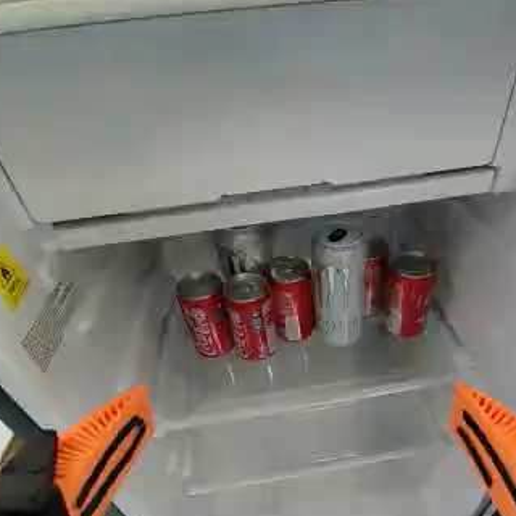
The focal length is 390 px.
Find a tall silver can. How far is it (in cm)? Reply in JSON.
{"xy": [342, 291], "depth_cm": 43.7}
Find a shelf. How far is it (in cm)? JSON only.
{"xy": [326, 397], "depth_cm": 46.0}
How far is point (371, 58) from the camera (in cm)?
22.4
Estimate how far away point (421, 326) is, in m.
0.496
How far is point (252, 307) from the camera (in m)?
0.435
